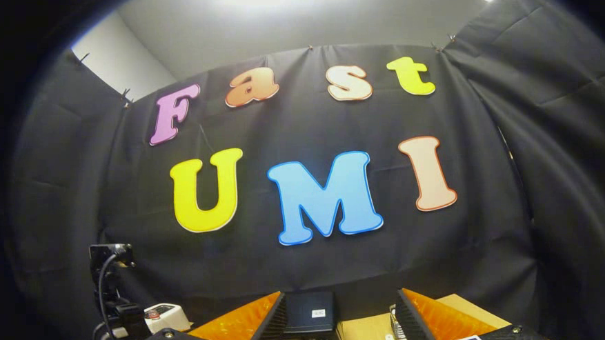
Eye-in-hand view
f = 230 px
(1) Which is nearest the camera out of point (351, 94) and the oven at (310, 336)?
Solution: The oven at (310, 336)
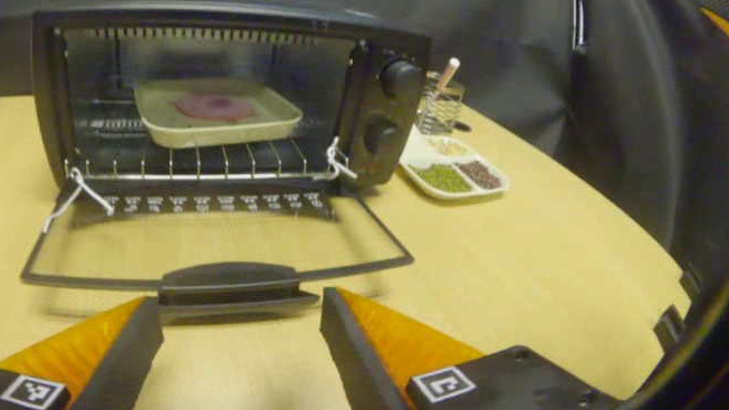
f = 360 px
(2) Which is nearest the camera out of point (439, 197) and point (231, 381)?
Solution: Point (231, 381)
